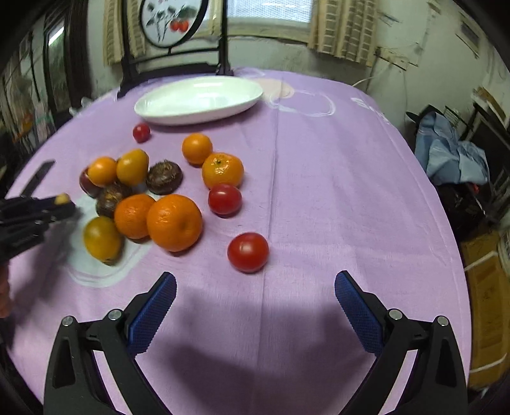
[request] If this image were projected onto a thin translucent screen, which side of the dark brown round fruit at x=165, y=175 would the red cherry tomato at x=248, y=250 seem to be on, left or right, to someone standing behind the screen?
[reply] left
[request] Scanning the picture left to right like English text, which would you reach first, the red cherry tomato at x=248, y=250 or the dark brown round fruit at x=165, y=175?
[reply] the dark brown round fruit
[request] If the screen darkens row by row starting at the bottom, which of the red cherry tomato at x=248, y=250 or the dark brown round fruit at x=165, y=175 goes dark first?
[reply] the red cherry tomato
